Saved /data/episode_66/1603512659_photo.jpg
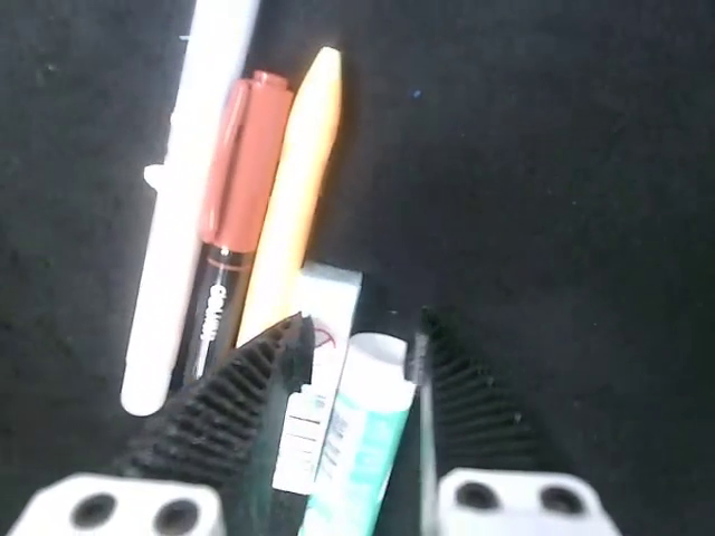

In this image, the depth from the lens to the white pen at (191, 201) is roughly 4.7 in.
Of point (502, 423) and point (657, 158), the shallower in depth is point (502, 423).
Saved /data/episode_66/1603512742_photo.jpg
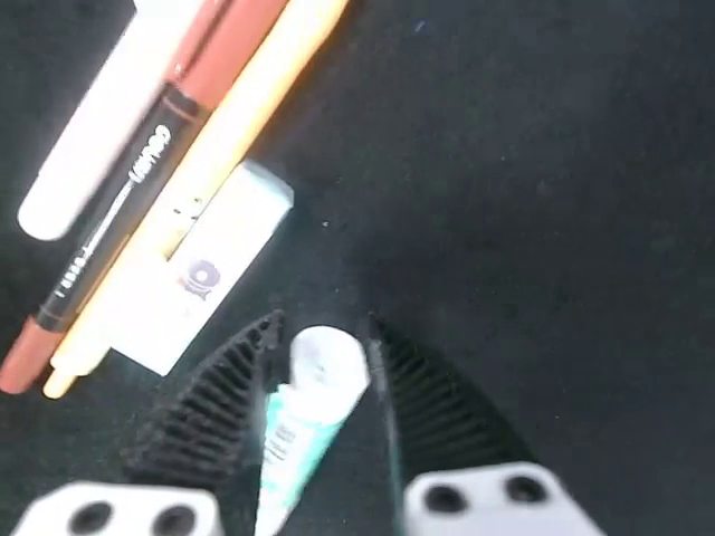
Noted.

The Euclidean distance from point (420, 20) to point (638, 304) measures 4.2 in.
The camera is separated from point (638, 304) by 6.2 in.
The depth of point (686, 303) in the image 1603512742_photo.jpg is 6.2 in.
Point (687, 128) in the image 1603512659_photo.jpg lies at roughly 4.5 in from the camera.
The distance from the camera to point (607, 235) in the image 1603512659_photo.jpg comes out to 4.9 in.
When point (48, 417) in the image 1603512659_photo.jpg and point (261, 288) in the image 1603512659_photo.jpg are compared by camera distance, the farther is point (48, 417) in the image 1603512659_photo.jpg.
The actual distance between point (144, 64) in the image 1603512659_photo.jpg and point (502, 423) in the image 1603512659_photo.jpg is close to 4.2 in.
